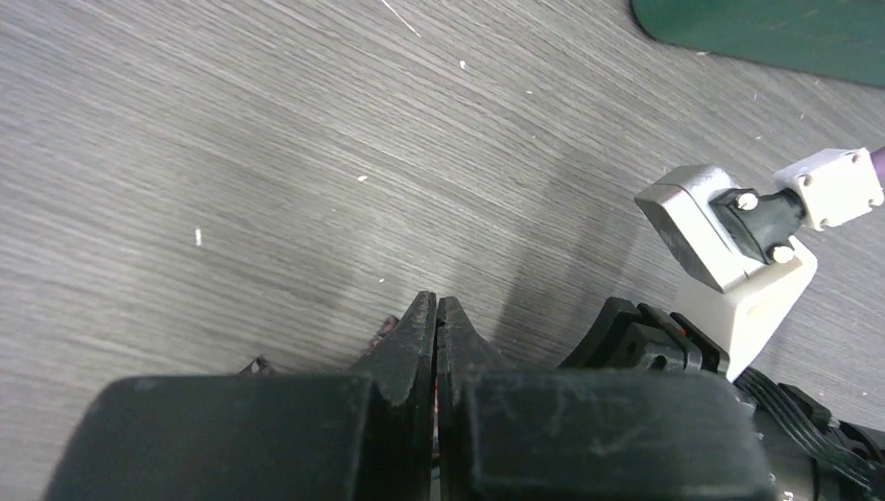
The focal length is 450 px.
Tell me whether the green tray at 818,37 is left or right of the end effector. right
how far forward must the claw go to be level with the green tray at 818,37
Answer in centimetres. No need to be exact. 14
